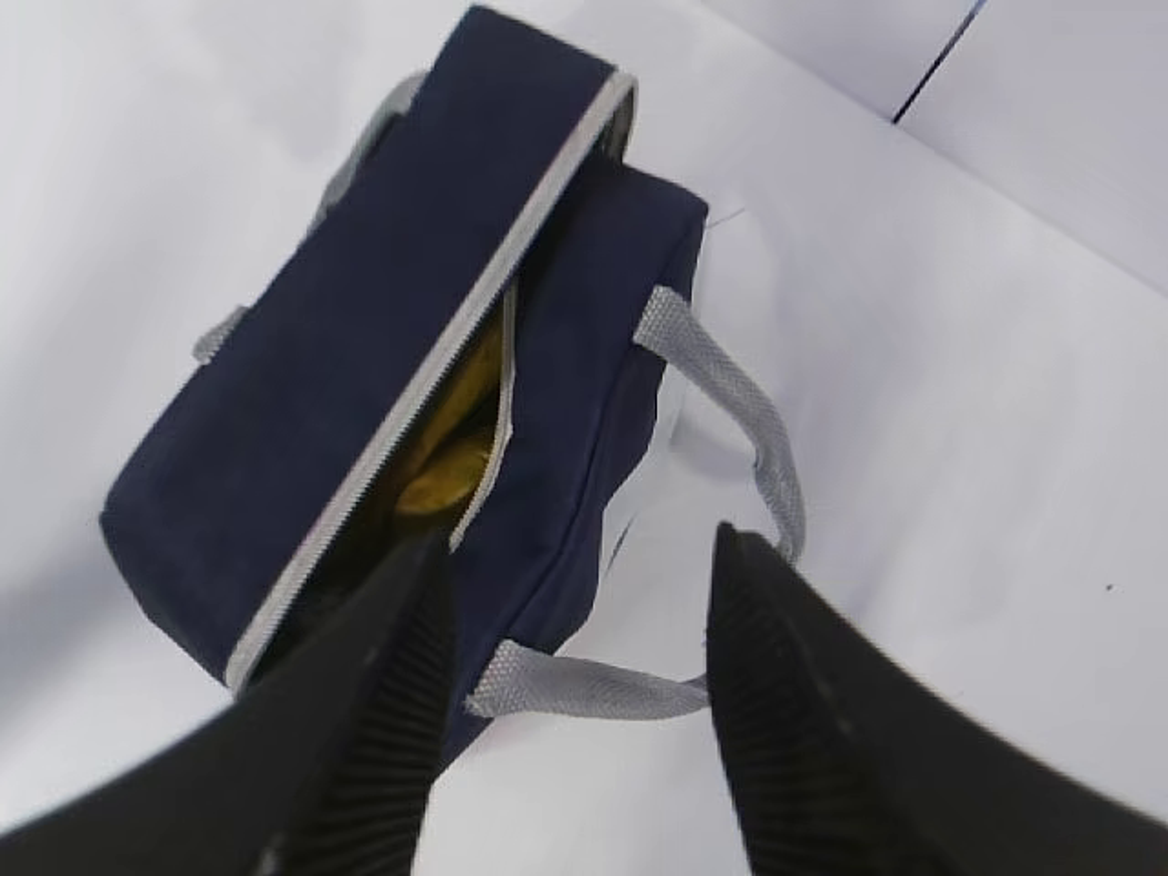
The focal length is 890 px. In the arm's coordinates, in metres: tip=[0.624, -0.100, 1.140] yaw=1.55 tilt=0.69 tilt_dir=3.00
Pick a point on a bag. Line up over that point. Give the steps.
Bag: pixel (448, 364)
Going straight down, the gripper lands at: (525, 619)
Offset right in the picture ≈ -0.022 m
Offset up in the picture ≈ 0.071 m
Picture right, in the arm's axes = (cos(yaw), sin(yaw)) = (cos(1.55), sin(1.55)) = (0.021, 1.000)
Picture up, in the arm's axes = (-sin(yaw), cos(yaw)) = (-1.000, 0.021)
Move = offset right × picture right + offset up × picture up = -0.022 × (0.021, 1.000) + 0.071 × (-1.000, 0.021) = (-0.071, -0.021) m
New position = tip + move = (0.624, -0.100) + (-0.071, -0.021) = (0.553, -0.121) m
Distance to move = √((-0.071)² + (-0.021)²) = 0.074 m
Lined up before the move (within 0.02 m)? 0.074 ≥ 0.02, so no
